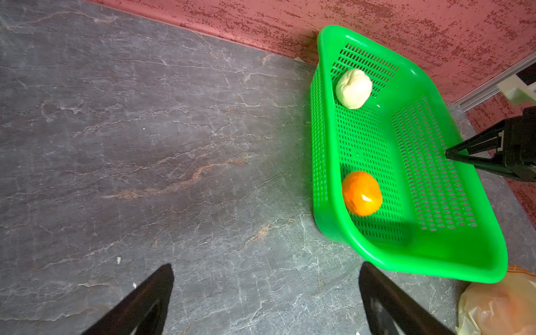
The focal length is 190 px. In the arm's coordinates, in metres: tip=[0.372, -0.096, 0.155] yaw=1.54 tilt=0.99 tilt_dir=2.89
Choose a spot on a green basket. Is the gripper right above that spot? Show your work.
Green basket: at (316, 145)
Going straight down, the gripper lands at: (223, 274)
Gap right in the image ~ 0.116 m
Gap up in the image ~ 0.161 m
Image right, in the arm's axes = (cos(yaw), sin(yaw)) = (cos(1.54), sin(1.54)) = (0.031, 1.000)
Image up, in the arm's axes = (-sin(yaw), cos(yaw)) = (-1.000, 0.031)
Move = gap right * image right + gap up * image up = 0.116 * (0.031, 1.000) + 0.161 * (-1.000, 0.031) = (-0.157, 0.121) m
New position = tip + move = (0.372, -0.096) + (-0.157, 0.121) = (0.215, 0.025) m
Length of the move = sqrt((-0.157)**2 + 0.121**2) = 0.198 m
Lined up (within 0.02 m)? 0.198 >= 0.02, so no
